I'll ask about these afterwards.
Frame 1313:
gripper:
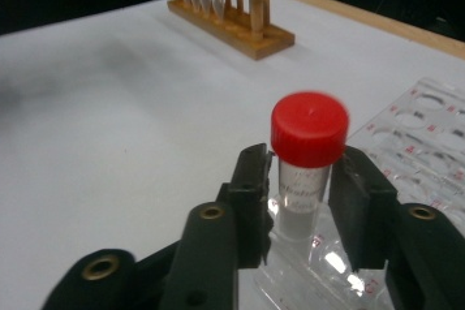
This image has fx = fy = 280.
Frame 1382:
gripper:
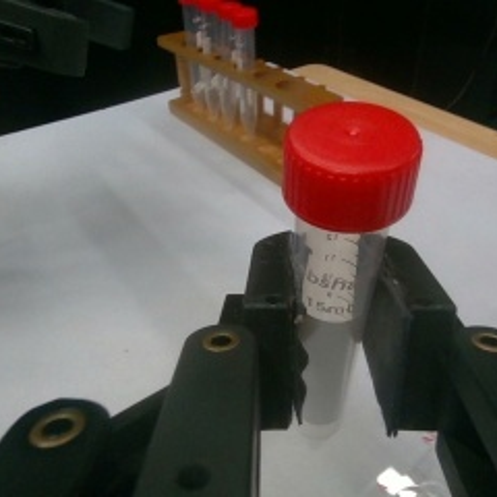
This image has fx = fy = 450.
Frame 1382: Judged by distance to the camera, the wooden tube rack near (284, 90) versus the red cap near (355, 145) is farther.
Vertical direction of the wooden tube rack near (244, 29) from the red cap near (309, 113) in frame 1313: up
